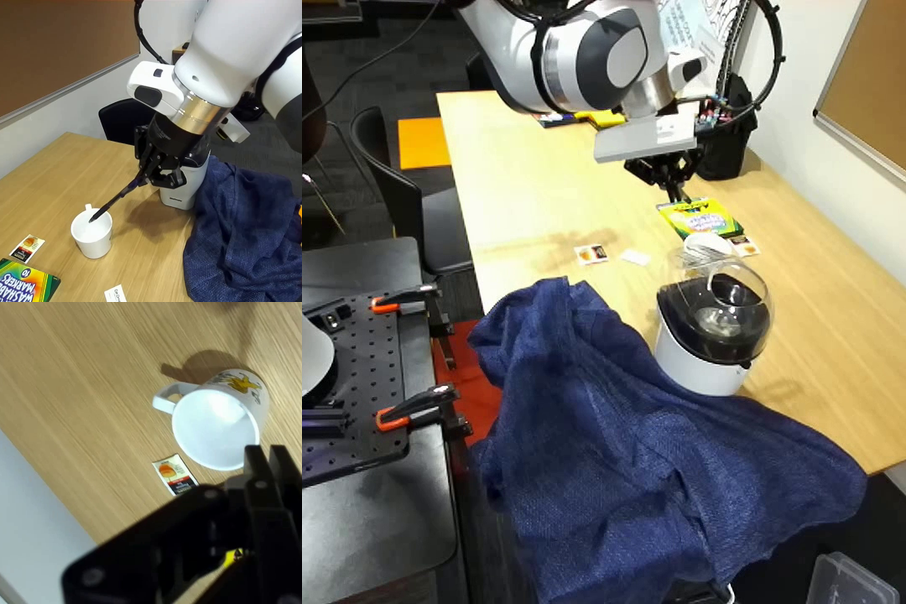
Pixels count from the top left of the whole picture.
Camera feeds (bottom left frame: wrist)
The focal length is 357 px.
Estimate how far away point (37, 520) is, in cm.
68.1
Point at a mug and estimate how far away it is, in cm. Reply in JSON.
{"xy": [217, 434], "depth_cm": 41.1}
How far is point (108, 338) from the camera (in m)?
0.465
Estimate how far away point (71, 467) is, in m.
0.625
